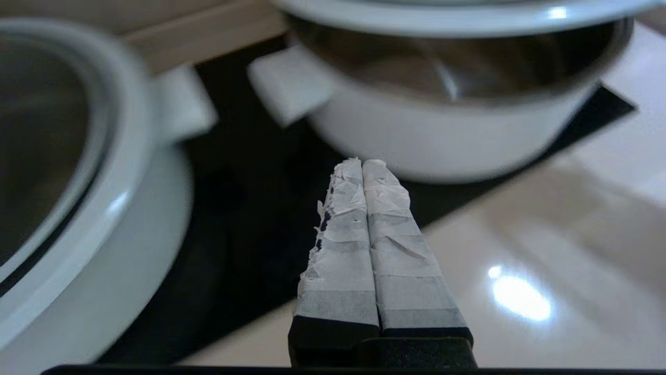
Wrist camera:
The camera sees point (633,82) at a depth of 17 inches.
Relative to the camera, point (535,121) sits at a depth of 12 inches.
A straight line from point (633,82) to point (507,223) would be 12 inches long.
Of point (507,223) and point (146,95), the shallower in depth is point (146,95).
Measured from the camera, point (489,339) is 11 inches away.
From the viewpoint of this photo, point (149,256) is 11 inches away.
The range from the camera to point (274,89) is 12 inches.
